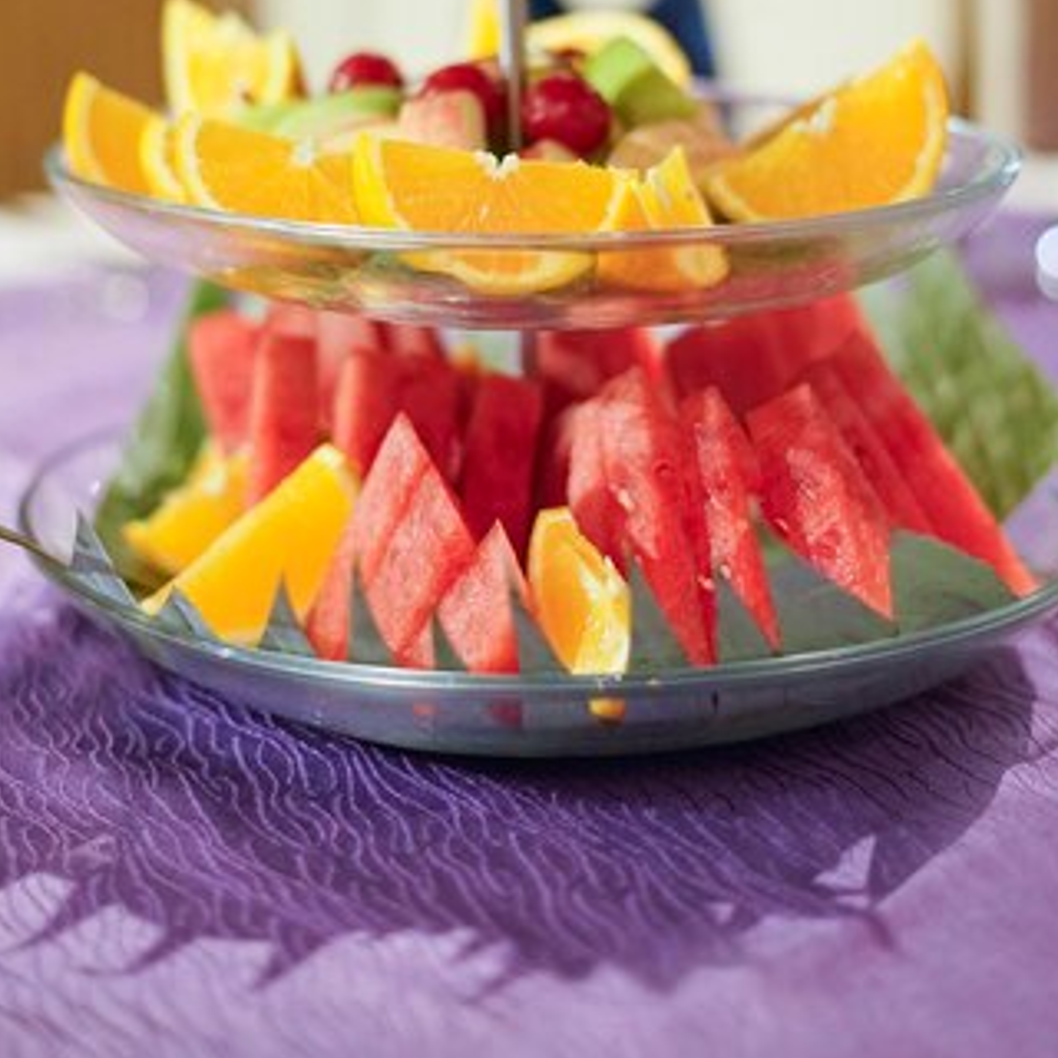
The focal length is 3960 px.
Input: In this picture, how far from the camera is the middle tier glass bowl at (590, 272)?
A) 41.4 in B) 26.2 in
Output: A) 41.4 in
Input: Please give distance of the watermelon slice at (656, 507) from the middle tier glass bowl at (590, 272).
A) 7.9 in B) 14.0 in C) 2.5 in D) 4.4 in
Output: C) 2.5 in
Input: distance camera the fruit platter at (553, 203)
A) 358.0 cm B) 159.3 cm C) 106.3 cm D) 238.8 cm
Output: C) 106.3 cm
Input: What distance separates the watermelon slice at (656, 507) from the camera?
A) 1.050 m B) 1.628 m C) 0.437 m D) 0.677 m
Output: A) 1.050 m
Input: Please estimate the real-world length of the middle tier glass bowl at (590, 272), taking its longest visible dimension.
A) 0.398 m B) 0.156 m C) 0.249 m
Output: C) 0.249 m
